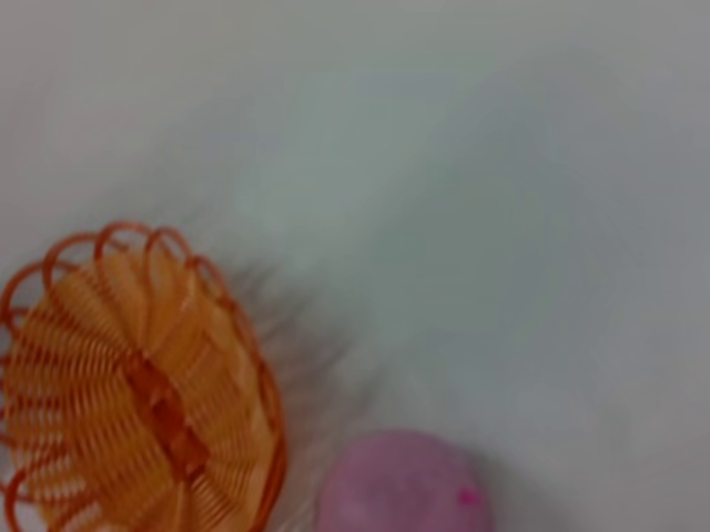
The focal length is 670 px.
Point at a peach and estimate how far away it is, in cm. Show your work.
Location: (406, 489)
Edge pixels: (326, 481), (479, 481)
Apparent size = 479 - 326 = 153 px
Real size: about 5.5 cm
Depth = focal length * real size / apparent size = 670 * 5.5 / 153 = 24.1 cm
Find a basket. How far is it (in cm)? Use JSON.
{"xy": [133, 405], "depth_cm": 30.7}
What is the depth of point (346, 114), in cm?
37.2
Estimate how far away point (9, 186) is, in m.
0.42
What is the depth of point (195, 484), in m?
0.28
